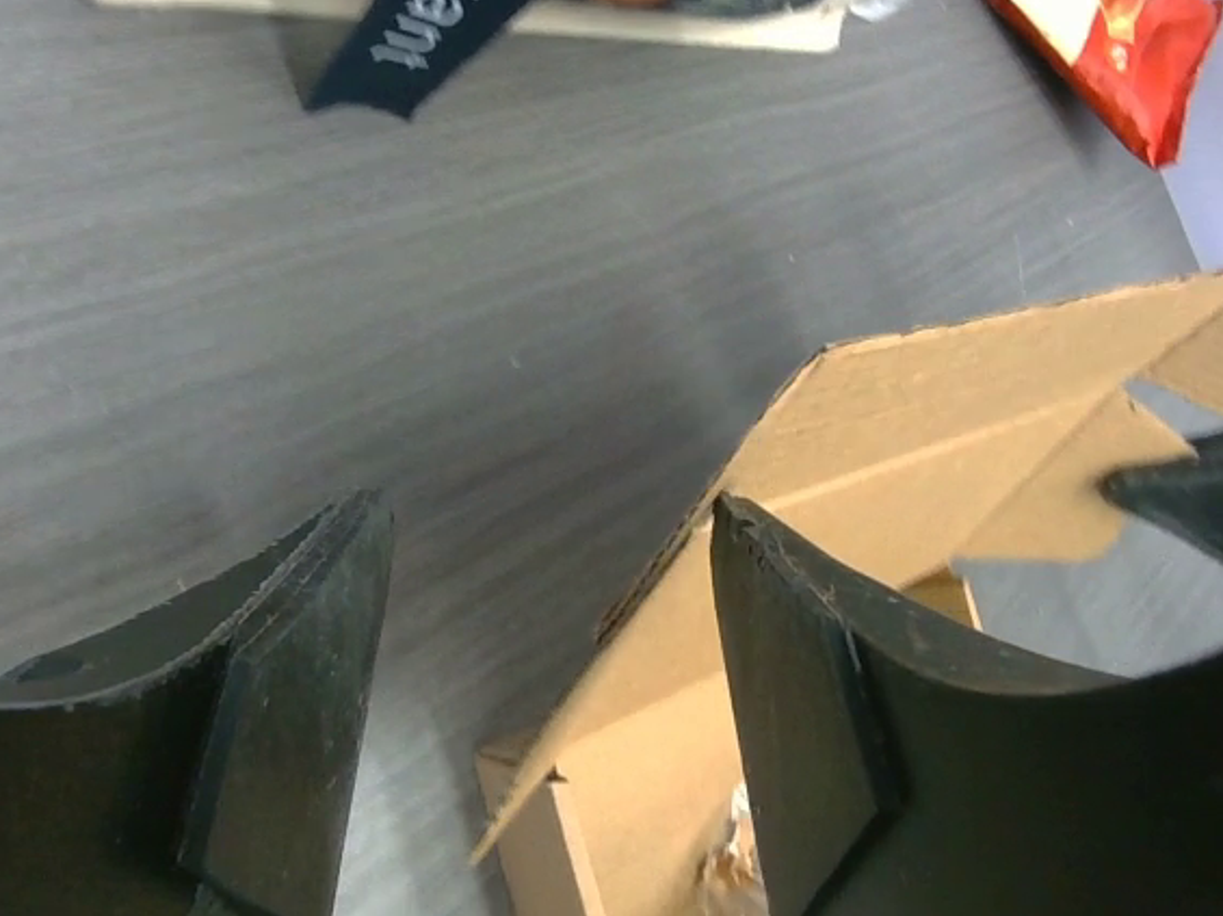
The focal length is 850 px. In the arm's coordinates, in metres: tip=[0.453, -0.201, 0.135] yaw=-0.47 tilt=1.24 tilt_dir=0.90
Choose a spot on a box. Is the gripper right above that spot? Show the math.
Box: pixel (916, 451)
Where the gripper would land: (349, 575)
Offset right in the picture ≈ 0.093 m
Offset up in the picture ≈ 0.022 m
Picture right, in the arm's axes = (cos(yaw), sin(yaw)) = (cos(-0.47), sin(-0.47)) = (0.892, -0.453)
Picture up, in the arm's axes = (-sin(yaw), cos(yaw)) = (0.453, 0.892)
Move = offset right × picture right + offset up × picture up = 0.093 × (0.892, -0.453) + 0.022 × (0.453, 0.892) = (0.093, -0.023) m
Target = tip + move = (0.453, -0.201) + (0.093, -0.023) = (0.546, -0.224) m
Distance to move = √(0.093² + (-0.023)²) = 0.096 m
Lined up (within 0.02 m)? 0.096 ≥ 0.02, so no
